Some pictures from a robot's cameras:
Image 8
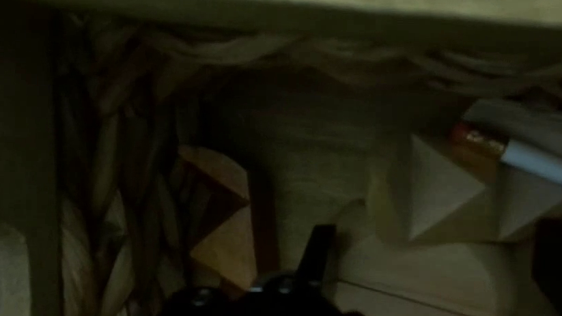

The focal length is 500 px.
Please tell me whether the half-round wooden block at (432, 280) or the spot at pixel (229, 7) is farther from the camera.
half-round wooden block at (432, 280)

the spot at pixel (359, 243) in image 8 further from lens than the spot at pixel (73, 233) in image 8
yes

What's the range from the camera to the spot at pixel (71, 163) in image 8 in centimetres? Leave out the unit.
14.3

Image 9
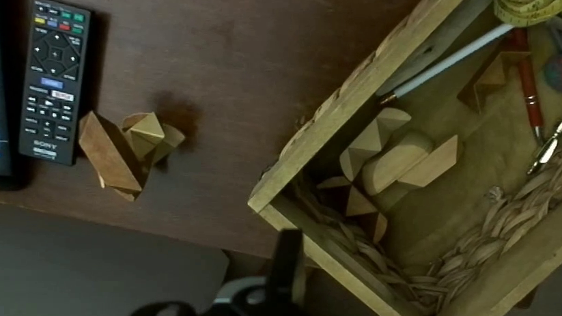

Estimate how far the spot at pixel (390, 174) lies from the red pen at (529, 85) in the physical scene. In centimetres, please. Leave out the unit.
13.9

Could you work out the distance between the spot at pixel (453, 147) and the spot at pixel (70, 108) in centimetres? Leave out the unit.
31.8

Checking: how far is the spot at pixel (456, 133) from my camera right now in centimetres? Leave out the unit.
42.6

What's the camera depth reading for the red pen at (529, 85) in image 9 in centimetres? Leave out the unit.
40.3

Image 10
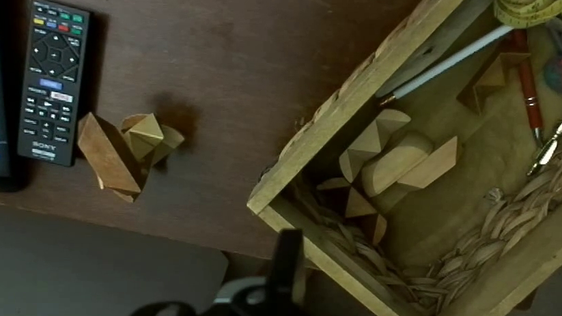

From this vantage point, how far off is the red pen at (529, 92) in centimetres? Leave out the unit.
40.3

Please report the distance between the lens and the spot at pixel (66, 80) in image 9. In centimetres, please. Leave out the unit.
43.0

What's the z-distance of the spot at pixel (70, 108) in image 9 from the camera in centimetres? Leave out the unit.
43.5

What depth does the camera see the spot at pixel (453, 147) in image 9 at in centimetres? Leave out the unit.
41.3

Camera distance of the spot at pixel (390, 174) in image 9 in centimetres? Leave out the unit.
42.6

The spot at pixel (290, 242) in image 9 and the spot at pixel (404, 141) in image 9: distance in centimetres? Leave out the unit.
29.3

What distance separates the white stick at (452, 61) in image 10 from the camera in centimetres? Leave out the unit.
39.2

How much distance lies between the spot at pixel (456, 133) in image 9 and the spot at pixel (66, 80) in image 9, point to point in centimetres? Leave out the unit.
32.6

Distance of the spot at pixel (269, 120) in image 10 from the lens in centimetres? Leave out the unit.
44.6

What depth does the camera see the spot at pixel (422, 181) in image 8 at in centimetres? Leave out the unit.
15.3

